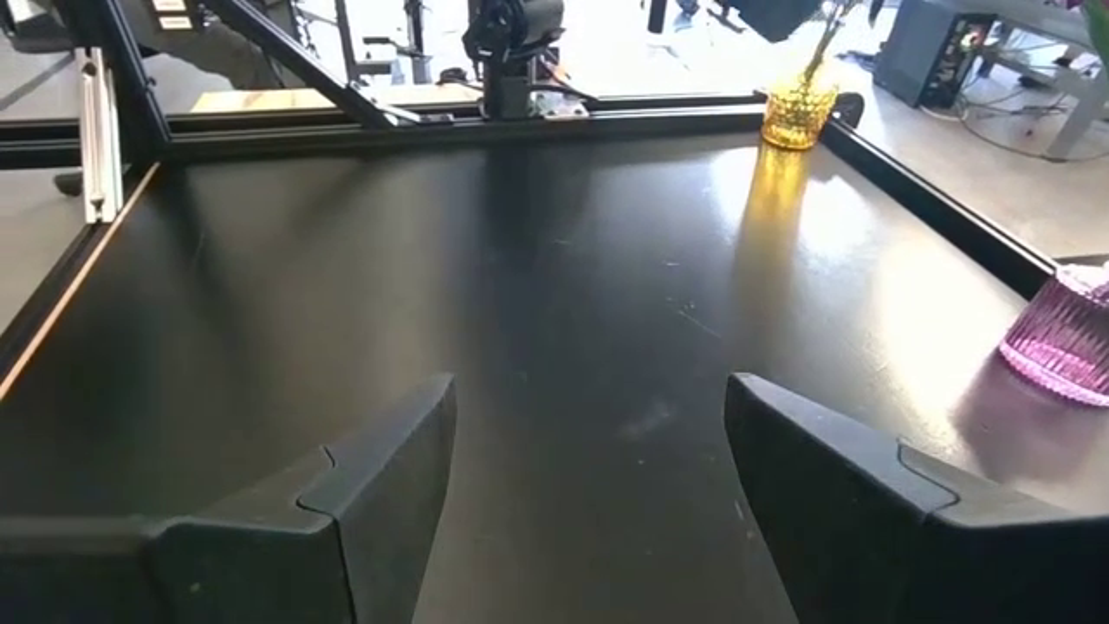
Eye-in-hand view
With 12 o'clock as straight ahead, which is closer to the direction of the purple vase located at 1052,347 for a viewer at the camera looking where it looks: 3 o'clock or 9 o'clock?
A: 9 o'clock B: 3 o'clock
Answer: B
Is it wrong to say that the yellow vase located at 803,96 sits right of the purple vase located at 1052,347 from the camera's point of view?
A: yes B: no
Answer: A
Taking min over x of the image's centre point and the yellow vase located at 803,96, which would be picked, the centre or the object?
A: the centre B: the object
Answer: A
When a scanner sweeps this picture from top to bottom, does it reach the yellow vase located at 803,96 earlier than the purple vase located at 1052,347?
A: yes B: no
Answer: A
